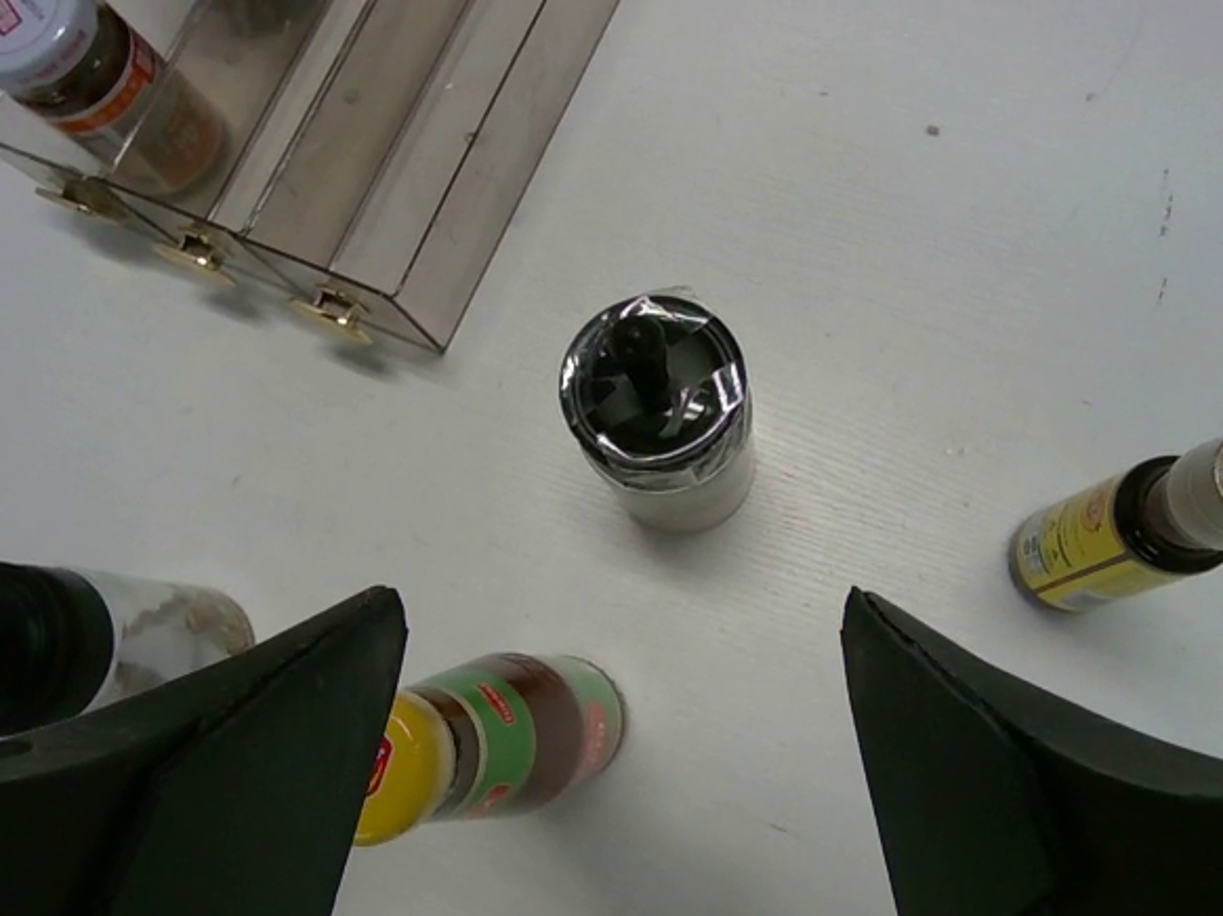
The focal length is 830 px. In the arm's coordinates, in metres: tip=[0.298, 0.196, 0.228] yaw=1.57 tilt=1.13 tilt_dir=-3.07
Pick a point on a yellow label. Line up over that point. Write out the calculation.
Yellow label: pixel (1085, 547)
Spot straight below the gripper: (711, 669)
Error right in the picture ≈ 0.130 m
Error up in the picture ≈ 0.036 m
Picture right, in the arm's axes = (cos(yaw), sin(yaw)) = (cos(1.57), sin(1.57)) = (0.001, 1.000)
Picture up, in the arm's axes = (-sin(yaw), cos(yaw)) = (-1.000, 0.001)
Move = error right · picture right + error up · picture up = 0.130 · (0.001, 1.000) + 0.036 · (-1.000, 0.001) = (-0.036, 0.130) m
New position = tip + move = (0.298, 0.196) + (-0.036, 0.130) = (0.262, 0.326) m
Length of the move = √((-0.036)² + 0.130²) = 0.135 m
Lined up before the move (within 0.02 m)? 0.135 ≥ 0.02, so no
